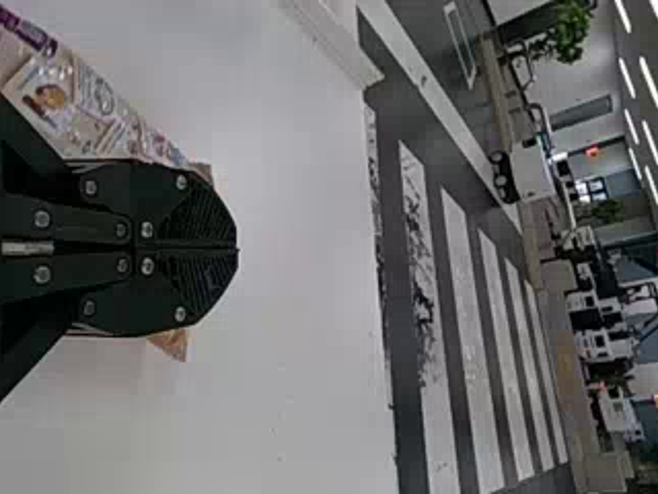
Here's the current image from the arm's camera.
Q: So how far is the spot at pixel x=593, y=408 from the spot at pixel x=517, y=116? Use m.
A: approx 5.698 metres
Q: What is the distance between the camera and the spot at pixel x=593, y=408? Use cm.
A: Looks like 761.3 centimetres.
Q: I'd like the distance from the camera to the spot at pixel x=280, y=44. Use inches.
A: Its depth is about 24.1 inches.
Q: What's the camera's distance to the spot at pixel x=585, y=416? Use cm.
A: 623.9 centimetres, roughly.
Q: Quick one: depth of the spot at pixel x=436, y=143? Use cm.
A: About 381.9 centimetres.
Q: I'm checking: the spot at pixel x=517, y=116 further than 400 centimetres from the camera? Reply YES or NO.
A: YES
